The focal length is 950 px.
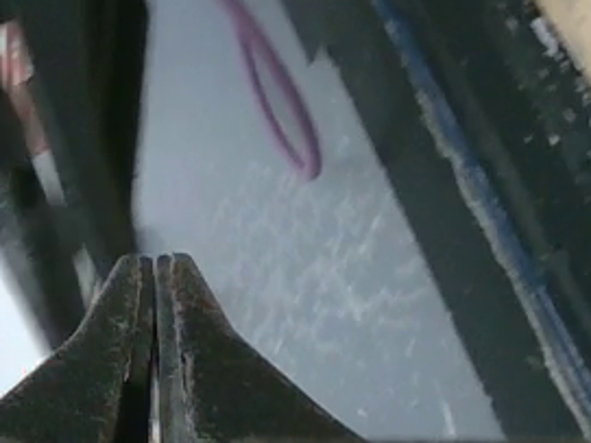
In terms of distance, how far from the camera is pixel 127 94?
0.609 ft

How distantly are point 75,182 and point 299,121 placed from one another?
1.056 ft

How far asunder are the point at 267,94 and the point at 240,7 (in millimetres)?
54

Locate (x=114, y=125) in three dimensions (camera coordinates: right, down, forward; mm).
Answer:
(-34, -18, 173)

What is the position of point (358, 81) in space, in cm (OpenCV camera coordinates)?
(2.6, -6.0, 41.3)

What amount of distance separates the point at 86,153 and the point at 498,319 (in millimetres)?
226

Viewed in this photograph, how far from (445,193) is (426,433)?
0.349 feet

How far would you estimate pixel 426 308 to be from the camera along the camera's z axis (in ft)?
1.287

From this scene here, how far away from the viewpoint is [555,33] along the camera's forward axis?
308mm

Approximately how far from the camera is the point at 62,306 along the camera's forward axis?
162mm

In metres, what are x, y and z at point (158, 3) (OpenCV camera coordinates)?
(-0.097, -0.153, 0.652)

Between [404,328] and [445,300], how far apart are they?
0.124ft

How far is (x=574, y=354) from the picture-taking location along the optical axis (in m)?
0.320

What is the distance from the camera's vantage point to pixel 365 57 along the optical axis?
1.326 ft

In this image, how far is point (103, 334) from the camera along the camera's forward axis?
103mm

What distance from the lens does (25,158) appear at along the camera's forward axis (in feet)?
0.504

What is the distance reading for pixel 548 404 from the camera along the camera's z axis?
0.331 meters
